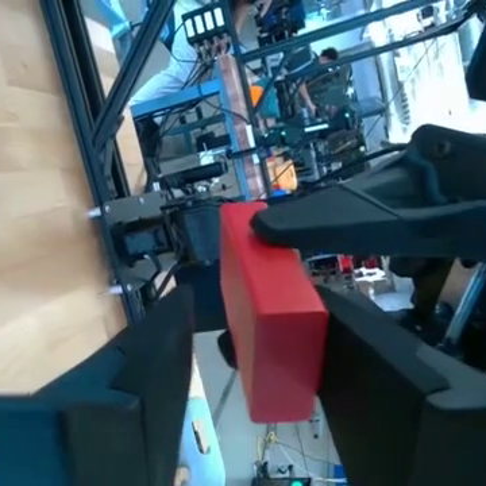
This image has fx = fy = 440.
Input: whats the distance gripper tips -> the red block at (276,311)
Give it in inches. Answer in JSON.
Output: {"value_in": 0.7}
